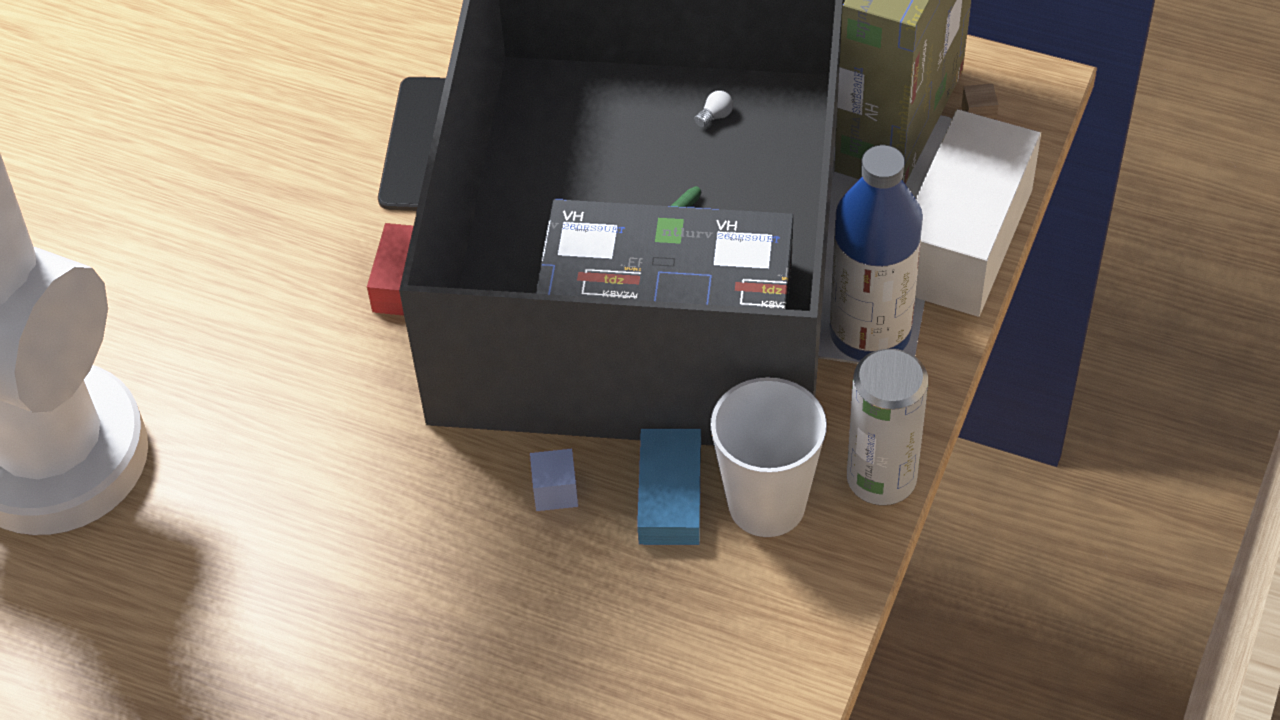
depth at the block at (669, 487): 1.7 m
depth to the point at (1060, 606): 2.7 m
the bottle at (875, 258)–the block at (669, 487) distance: 0.2 m
the bottle at (875, 258) vs the point at (984, 33) farther: the point at (984, 33)
